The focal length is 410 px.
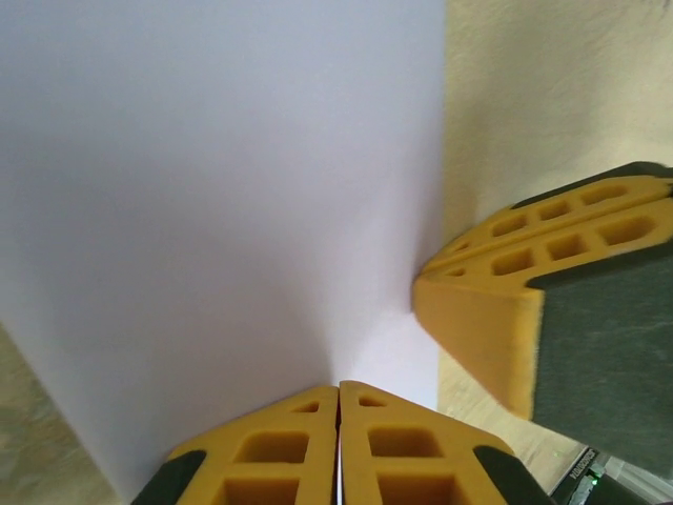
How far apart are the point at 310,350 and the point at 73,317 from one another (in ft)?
0.168

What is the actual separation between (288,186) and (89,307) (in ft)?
0.131

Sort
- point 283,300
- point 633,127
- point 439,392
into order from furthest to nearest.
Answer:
1. point 633,127
2. point 439,392
3. point 283,300

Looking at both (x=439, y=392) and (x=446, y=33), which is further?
(x=439, y=392)

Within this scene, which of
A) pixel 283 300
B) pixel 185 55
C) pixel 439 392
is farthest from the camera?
pixel 439 392

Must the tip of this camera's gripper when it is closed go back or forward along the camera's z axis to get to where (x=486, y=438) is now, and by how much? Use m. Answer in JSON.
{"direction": "back", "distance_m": 0.028}

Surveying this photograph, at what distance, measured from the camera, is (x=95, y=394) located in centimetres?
6.9

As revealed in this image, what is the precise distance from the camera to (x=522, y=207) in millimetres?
120

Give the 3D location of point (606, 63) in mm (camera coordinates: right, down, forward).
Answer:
(101, -68, 149)

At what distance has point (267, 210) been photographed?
7.9cm

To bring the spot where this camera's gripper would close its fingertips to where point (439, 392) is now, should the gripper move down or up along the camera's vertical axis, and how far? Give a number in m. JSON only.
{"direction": "down", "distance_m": 0.019}

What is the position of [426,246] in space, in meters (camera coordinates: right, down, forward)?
(0.027, -0.001, 0.116)

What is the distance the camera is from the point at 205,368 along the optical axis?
0.266 feet

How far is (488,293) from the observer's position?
9.0 centimetres

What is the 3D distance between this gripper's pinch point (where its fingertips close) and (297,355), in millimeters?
13

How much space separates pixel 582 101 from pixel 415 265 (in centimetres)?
9.4

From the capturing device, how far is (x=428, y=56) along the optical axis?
9.1 cm

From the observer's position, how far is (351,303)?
103 millimetres

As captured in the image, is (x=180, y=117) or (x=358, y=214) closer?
(x=180, y=117)

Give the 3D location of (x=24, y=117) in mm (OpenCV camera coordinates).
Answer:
(-39, -17, 51)

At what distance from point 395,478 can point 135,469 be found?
2.09 inches

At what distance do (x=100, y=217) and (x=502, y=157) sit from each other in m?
0.111

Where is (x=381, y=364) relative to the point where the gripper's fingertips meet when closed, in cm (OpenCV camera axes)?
(1.4, 0.0, 2.8)

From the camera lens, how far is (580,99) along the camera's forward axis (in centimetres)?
14.6

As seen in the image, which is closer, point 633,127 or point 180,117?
point 180,117

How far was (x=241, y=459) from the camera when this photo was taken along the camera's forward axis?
66mm

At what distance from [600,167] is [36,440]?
0.698 feet
